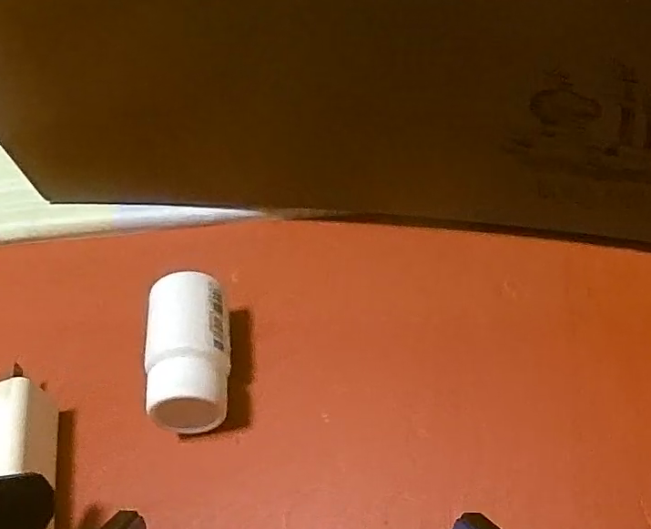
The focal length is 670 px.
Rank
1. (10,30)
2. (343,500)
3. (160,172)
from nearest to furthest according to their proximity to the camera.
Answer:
(343,500) < (10,30) < (160,172)

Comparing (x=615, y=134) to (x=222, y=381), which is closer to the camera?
(x=615, y=134)

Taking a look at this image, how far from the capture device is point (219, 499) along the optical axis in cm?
19.6

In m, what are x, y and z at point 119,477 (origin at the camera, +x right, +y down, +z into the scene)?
(-0.068, 0.069, 0.209)

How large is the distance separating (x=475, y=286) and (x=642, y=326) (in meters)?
0.056

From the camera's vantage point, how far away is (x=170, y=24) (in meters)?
0.191

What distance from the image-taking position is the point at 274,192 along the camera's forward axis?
0.817ft

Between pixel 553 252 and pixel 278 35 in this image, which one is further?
pixel 553 252

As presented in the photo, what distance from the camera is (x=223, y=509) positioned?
0.193 m

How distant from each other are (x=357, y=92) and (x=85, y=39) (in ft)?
0.296

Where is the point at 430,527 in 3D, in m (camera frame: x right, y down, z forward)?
(0.029, 0.071, 0.175)

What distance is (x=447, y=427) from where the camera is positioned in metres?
0.193

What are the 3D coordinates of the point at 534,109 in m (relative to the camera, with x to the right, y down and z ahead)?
(0.058, -0.044, 0.181)

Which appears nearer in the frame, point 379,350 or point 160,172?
point 379,350

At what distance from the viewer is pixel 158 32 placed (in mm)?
195

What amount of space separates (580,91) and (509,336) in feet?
0.258

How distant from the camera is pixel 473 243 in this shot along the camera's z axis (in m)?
0.231

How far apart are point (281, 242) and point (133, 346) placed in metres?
0.067

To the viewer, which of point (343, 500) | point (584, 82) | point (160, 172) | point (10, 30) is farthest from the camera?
point (160, 172)

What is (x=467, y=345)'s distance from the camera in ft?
0.682

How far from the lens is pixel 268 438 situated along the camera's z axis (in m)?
0.205

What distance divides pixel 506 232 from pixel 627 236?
4.2cm

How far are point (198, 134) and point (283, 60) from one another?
0.053 metres
